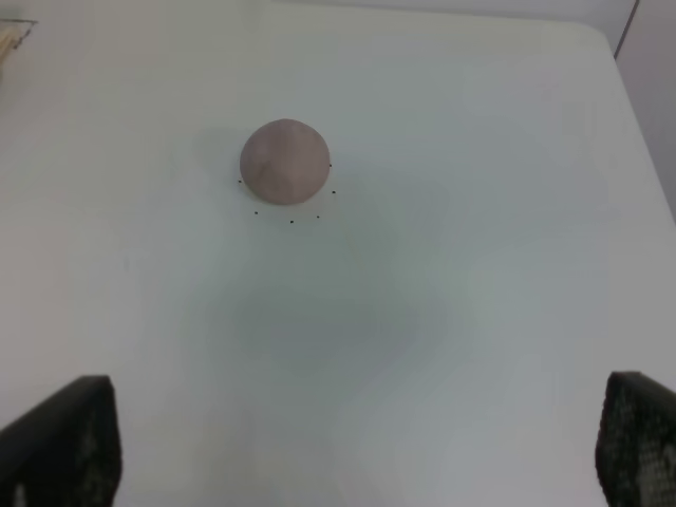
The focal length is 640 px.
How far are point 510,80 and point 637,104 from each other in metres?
0.215

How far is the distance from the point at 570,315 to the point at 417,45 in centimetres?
33.6

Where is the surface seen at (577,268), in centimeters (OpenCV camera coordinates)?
(17.6, 1.1, 48.2)

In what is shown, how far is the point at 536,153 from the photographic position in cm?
56.1

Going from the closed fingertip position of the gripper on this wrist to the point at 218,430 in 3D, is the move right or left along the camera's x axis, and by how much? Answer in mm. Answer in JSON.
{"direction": "left", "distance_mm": 76}

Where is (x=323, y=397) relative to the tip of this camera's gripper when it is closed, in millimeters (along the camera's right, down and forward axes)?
(-13, 61, 287)

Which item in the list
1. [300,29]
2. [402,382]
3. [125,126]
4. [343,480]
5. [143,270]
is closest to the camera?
[343,480]

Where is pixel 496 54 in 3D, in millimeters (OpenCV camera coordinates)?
(158, -202, 654)

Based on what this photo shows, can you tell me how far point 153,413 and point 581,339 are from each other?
28.5 centimetres

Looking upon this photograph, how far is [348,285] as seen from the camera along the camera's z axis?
1.519 ft

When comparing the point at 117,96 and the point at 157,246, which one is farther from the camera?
the point at 117,96

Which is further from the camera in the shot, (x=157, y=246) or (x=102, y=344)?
(x=157, y=246)

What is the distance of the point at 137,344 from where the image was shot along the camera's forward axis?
426 mm

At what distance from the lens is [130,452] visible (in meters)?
0.380

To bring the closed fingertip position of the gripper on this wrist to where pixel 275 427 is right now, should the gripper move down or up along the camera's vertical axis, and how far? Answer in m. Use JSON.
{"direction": "down", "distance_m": 0.075}

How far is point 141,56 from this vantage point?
627mm

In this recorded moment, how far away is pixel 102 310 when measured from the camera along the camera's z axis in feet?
1.451

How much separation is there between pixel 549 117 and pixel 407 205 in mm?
180

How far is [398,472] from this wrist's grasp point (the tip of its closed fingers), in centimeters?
27.8

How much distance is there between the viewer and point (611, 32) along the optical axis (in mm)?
716

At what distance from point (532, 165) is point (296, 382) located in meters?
0.285

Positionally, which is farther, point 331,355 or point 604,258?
point 604,258

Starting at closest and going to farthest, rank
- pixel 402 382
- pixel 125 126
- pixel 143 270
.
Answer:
1. pixel 402 382
2. pixel 143 270
3. pixel 125 126

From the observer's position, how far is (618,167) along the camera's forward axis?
55.4 cm

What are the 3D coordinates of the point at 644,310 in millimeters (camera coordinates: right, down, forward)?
(216, 39, 461)

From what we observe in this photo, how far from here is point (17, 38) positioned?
2.033 ft

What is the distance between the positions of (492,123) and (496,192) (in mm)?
89
